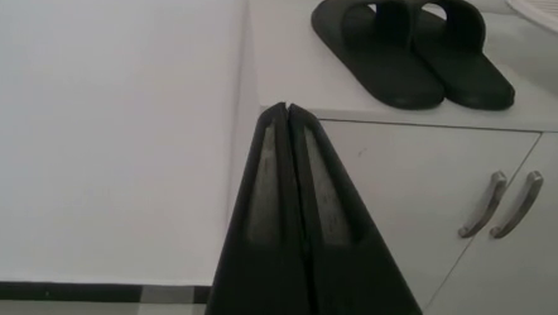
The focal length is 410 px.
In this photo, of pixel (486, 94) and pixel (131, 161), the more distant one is pixel (131, 161).
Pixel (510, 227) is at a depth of forty-one centimetres.
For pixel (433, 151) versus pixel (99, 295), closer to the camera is pixel (433, 151).
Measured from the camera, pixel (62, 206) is seventy centimetres away.
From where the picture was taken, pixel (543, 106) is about thirty-seven centimetres away.
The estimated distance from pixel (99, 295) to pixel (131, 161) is thirty-seven centimetres.
